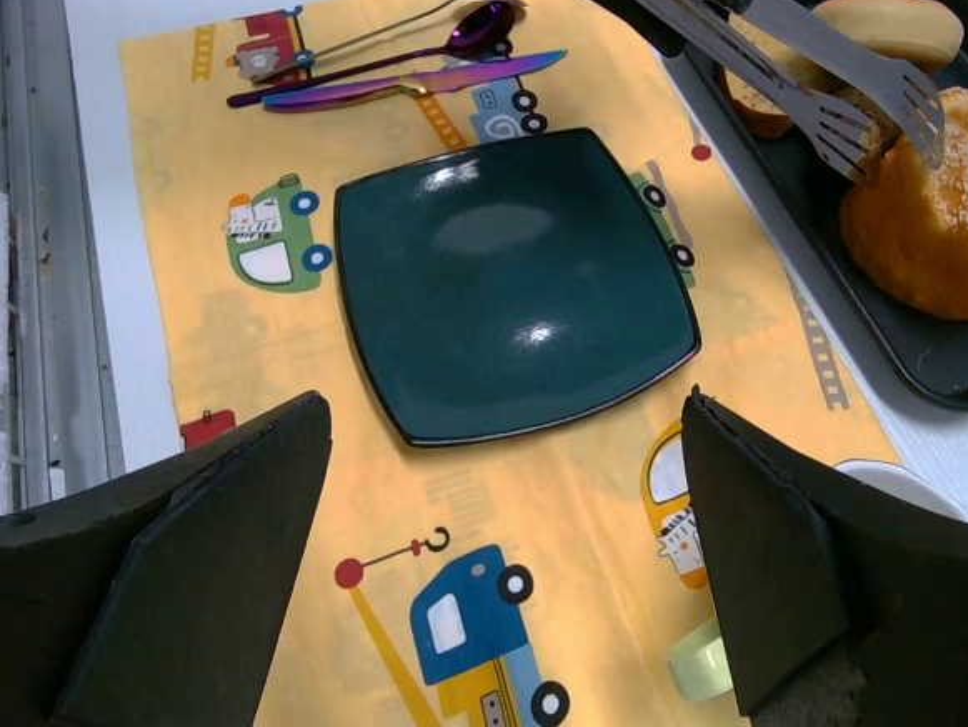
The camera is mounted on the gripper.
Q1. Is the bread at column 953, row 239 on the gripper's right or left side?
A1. right

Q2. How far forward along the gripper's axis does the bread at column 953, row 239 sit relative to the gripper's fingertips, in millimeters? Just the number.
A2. 180

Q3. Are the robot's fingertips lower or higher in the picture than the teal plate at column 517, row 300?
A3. lower

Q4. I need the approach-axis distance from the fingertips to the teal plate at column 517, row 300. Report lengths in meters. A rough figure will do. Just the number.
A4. 0.17

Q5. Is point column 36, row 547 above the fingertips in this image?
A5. no

